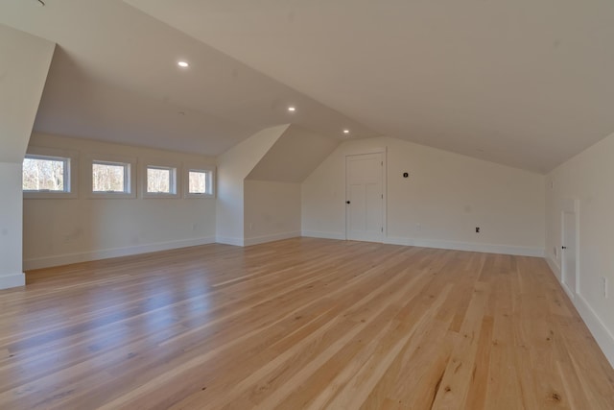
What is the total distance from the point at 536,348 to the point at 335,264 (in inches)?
108

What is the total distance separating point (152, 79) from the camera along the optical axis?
11.1 feet

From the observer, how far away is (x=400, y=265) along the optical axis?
440 centimetres

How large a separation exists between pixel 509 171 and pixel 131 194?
21.8ft

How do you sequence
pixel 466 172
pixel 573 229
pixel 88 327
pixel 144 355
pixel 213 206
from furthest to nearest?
pixel 213 206 → pixel 466 172 → pixel 573 229 → pixel 88 327 → pixel 144 355

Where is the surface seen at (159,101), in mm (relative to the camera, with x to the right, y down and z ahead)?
(-2015, -1417, 4062)

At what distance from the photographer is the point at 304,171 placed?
24.1 feet

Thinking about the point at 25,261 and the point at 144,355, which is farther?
the point at 25,261

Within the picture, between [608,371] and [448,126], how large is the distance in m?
2.45

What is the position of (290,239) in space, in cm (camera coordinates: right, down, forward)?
(-41, 84, 721)

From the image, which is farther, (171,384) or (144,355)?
(144,355)

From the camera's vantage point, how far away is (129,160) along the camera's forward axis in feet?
17.2

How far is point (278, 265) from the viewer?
14.6 ft

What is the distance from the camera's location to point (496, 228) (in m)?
5.29

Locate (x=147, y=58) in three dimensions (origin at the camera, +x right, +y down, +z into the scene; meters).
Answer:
(-1.56, -1.44, 2.90)

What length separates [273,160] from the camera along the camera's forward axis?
20.2 ft

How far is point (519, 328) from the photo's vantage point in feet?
7.53

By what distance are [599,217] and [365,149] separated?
4.86 metres

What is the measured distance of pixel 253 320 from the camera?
246 cm

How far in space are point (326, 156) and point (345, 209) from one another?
1.38m

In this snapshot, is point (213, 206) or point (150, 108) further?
point (213, 206)

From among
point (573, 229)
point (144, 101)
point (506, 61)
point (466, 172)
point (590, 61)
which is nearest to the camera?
point (590, 61)

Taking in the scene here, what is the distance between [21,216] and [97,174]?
5.39ft
